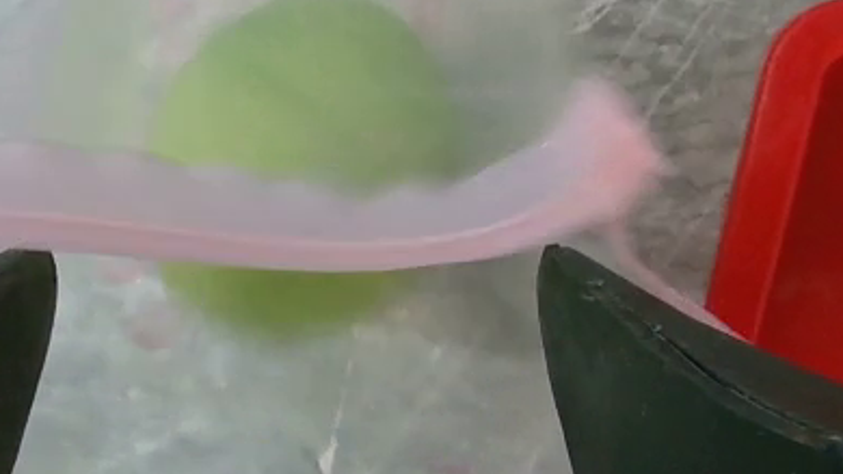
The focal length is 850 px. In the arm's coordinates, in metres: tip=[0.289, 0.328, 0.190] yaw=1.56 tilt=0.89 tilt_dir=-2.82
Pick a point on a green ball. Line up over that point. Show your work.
Green ball: pixel (316, 89)
Spot straight below the gripper: (490, 191)
Gap right in the picture ≈ -0.065 m
Gap up in the picture ≈ 0.037 m
Picture right, in the arm's axes = (cos(yaw), sin(yaw)) = (cos(1.56), sin(1.56)) = (0.011, 1.000)
Picture up, in the arm's axes = (-sin(yaw), cos(yaw)) = (-1.000, 0.011)
Move = gap right × picture right + gap up × picture up = -0.065 × (0.011, 1.000) + 0.037 × (-1.000, 0.011) = (-0.038, -0.065) m
Goal = tip + move = (0.289, 0.328) + (-0.038, -0.065) = (0.251, 0.263) m
Length of the move = √((-0.038)² + (-0.065)²) = 0.075 m
Lined up before the move (within 0.02 m)? 0.075 ≥ 0.02, so no
